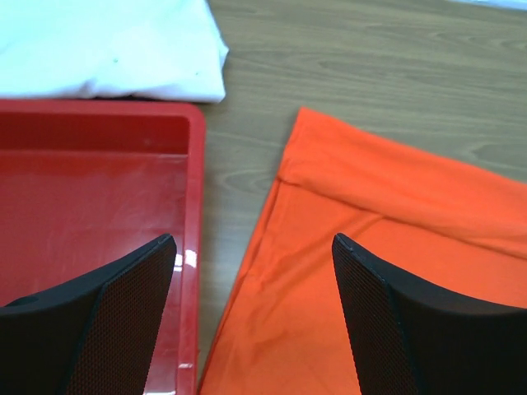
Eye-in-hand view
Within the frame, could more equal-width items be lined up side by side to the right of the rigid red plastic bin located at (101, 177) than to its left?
Yes
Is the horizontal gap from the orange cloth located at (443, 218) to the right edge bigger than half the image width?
No
